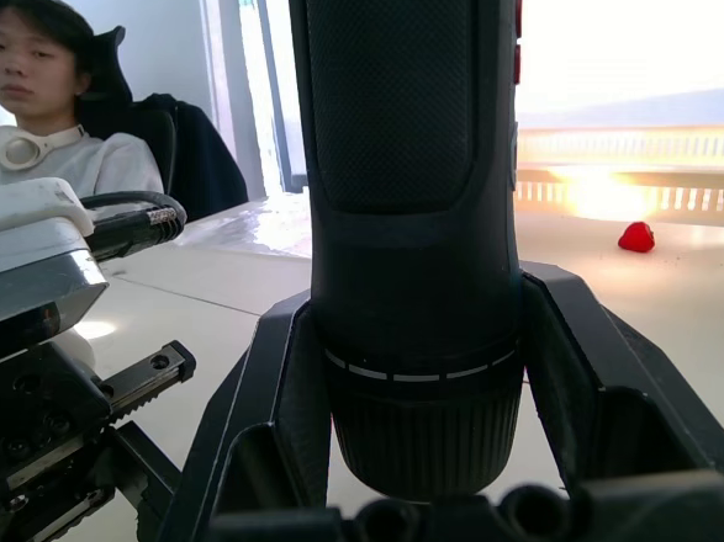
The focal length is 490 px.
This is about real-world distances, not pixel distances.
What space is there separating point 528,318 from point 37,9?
1.104 meters

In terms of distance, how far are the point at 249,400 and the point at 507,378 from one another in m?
0.043

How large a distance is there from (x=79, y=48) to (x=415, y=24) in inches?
43.36

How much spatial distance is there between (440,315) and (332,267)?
0.019 meters

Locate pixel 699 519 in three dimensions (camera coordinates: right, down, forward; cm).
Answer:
(3.3, 2.4, 4.6)

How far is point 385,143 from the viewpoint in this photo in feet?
0.221

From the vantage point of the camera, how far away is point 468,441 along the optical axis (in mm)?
83

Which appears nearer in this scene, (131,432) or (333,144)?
(333,144)

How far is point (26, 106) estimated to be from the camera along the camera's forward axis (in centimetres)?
91.5

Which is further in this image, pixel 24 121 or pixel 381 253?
pixel 24 121

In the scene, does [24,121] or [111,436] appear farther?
[24,121]

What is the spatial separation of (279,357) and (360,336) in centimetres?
1.4

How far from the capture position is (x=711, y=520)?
0.045m

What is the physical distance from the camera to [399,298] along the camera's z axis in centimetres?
7.4

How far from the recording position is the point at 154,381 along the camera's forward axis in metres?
0.152

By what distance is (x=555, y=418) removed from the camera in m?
0.070

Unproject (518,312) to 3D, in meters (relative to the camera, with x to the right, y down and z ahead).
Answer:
(0.026, 0.007, 0.080)

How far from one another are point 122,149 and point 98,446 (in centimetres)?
95.8

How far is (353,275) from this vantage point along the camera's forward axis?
75 millimetres

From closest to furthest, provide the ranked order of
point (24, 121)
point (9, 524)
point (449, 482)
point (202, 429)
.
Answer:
point (202, 429) < point (449, 482) < point (9, 524) < point (24, 121)

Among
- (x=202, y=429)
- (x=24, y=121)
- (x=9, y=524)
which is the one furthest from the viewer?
(x=24, y=121)

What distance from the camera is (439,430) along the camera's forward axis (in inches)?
3.18

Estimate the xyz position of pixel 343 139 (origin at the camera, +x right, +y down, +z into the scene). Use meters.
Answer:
(-0.003, -0.019, 0.069)
